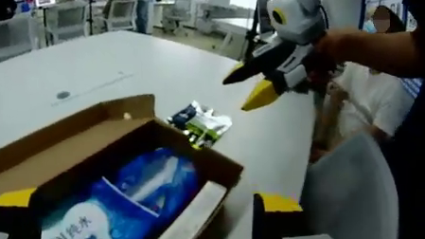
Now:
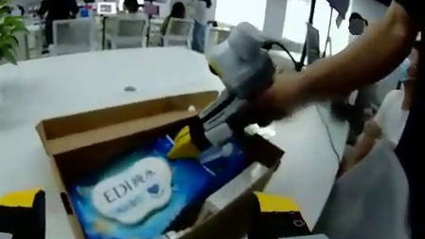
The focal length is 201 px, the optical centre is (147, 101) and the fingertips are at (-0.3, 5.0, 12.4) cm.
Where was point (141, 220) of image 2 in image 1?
out of view
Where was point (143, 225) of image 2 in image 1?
out of view
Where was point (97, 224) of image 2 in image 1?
out of view
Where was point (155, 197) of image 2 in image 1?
out of view
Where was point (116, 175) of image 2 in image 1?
[50, 228]
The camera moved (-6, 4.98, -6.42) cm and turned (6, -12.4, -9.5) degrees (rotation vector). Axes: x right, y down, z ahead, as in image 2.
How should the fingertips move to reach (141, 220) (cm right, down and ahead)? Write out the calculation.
Match in image 1: out of view, so can't triangulate
Depth: about 21.2 cm
Right of the camera: about -0.8 cm
Down from the camera: about 14.3 cm
Offset = (right, down, depth) - fingertips = (-0.8, 14.3, 21.2) - (-0.3, 5.0, 12.4) = (-0.5, 9.3, 8.8) cm
Would closing now pinch that exact spot? no
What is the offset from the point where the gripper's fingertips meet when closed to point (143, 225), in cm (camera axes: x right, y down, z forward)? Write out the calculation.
Match in image 1: out of view, so can't triangulate
Depth: about 20.8 cm
Right of the camera: about -0.5 cm
Down from the camera: about 14.8 cm
Offset = (right, down, depth) - fingertips = (-0.5, 14.8, 20.8) - (-0.3, 5.0, 12.4) = (-0.2, 9.8, 8.4) cm
Would closing now pinch that exact spot? no
